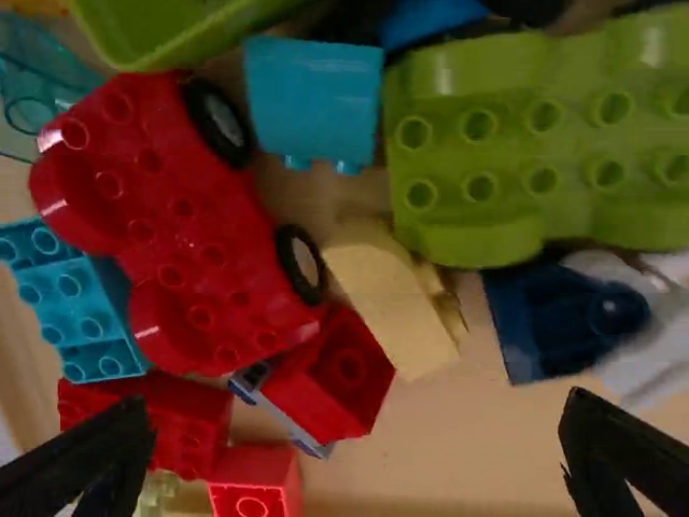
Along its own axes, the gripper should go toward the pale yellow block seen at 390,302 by 1 cm to the right and 1 cm up.
